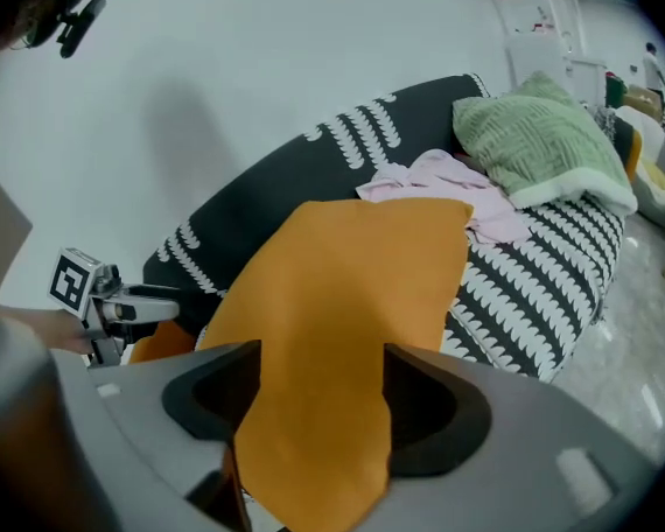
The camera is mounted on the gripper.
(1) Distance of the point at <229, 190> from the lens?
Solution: I'd say 41.1 cm.
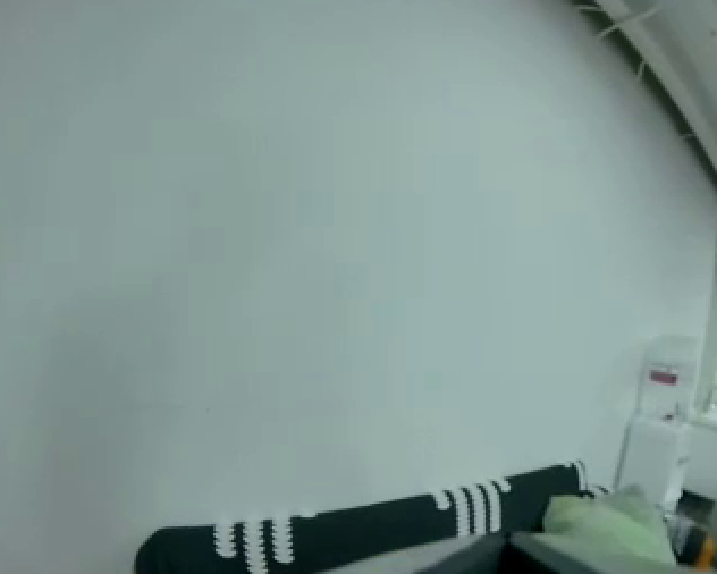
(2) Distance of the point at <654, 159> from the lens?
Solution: I'd say 139.8 cm.
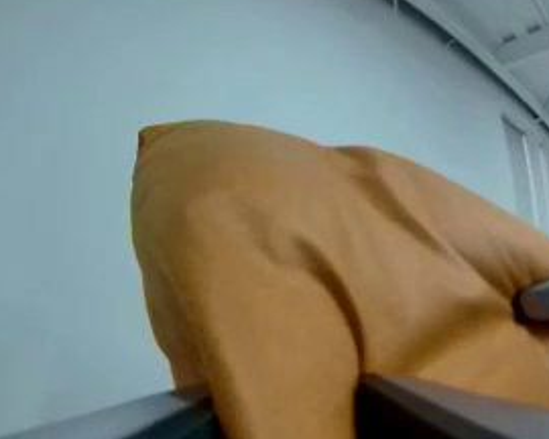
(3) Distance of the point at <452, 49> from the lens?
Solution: I'd say 198.4 cm.
